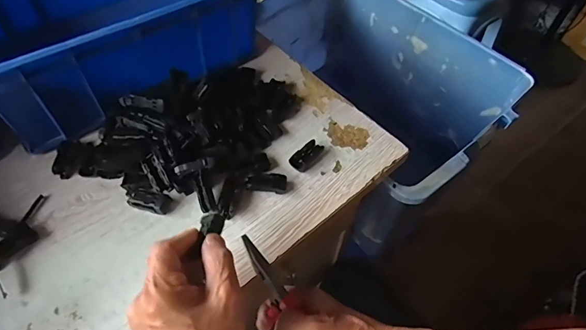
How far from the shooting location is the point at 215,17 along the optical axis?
0.490 meters

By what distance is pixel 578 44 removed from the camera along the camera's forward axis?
179.9 cm

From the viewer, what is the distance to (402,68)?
0.861 m

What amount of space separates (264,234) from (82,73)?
269mm

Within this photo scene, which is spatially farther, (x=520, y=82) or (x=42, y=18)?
(x=520, y=82)

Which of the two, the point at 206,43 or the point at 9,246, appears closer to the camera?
the point at 9,246

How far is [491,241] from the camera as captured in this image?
1224 millimetres

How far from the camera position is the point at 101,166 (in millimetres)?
445

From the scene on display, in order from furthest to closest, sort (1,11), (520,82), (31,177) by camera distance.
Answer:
(520,82)
(1,11)
(31,177)

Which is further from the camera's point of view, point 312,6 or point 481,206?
point 481,206

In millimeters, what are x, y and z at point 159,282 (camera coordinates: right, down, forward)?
(-97, 86, 289)

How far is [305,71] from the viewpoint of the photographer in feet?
1.872

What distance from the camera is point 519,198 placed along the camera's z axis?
1706mm

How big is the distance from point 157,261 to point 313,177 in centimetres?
21.7

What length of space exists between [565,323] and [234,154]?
0.910m

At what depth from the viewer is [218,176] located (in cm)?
44.9

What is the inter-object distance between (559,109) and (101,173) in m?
1.755

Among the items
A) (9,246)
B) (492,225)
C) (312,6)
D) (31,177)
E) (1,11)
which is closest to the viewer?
(9,246)

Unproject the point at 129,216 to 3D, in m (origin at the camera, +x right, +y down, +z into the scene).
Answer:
(-0.180, 0.057, 0.435)

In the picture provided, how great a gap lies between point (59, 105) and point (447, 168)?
1.625 ft

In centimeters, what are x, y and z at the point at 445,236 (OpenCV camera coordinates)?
(51.0, 23.7, 128.2)

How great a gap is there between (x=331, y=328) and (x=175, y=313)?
0.131 metres

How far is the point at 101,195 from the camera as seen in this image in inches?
17.72
